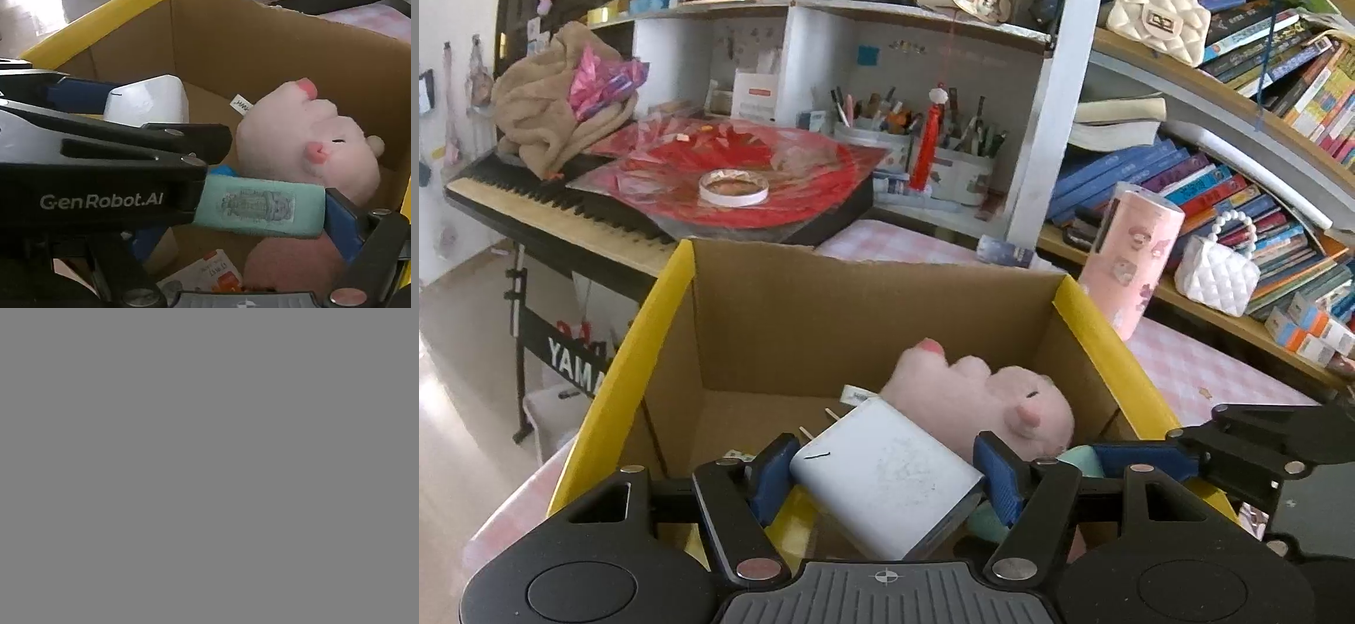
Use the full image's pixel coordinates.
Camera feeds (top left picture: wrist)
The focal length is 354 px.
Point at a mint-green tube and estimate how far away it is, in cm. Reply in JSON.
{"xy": [262, 207], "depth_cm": 12.5}
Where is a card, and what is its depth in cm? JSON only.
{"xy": [210, 273], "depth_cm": 20.4}
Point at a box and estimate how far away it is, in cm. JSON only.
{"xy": [302, 43], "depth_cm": 25.5}
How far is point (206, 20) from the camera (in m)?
0.292
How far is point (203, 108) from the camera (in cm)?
32.7
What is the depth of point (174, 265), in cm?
21.5
